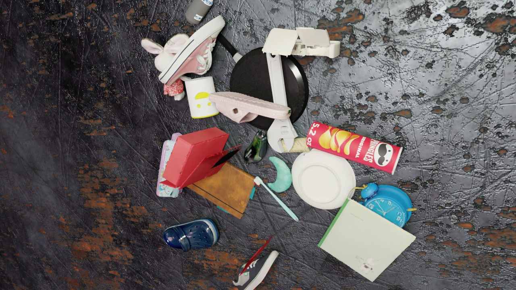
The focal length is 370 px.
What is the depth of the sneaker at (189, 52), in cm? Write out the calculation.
Opposite edges: (222, 16), (167, 85)
Actual span across the line of sight: about 23.2 cm
Span in pixels = sqrt((222 - 167)^2 + (85 - 16)^2) = 88 px
Distance from the camera = focal length * actual span / span in pixels = 370 * 23.2 / 88 = 97.5 cm
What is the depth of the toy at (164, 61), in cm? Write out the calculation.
Opposite edges: (176, 34), (176, 100)
Actual span across the line of sight: about 19.3 cm
Span in pixels = 100 - 34 = 66 px
Distance from the camera = focal length * actual span / span in pixels = 370 * 19.3 / 66 = 108.2 cm
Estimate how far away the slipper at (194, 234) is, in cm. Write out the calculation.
Opposite edges: (165, 242), (217, 229)
Actual span across the line of sight: about 18.5 cm
Span in pixels = sqrt((217 - 165)^2 + (242 - 229)^2) = 54 px
Distance from the camera = focal length * actual span / span in pixels = 370 * 18.5 / 54 = 126.8 cm
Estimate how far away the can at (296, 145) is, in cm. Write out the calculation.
Opposite edges: (281, 144), (306, 141)
Actual span across the line of sight: about 6.7 cm
Span in pixels = sqrt((306 - 281)^2 + (144 - 141)^2) = 25 px
Distance from the camera = focal length * actual span / span in pixels = 370 * 6.7 / 25 = 99.2 cm
